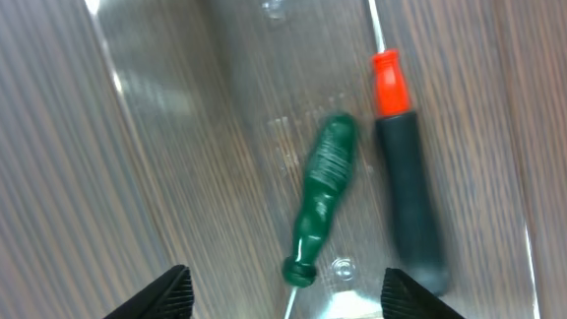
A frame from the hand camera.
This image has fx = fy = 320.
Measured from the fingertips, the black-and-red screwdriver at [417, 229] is 6.9 centimeters away.
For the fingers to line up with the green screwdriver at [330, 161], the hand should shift 1.8 centimeters to the right.
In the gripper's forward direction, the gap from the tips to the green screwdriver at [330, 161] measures 5.1 centimeters.
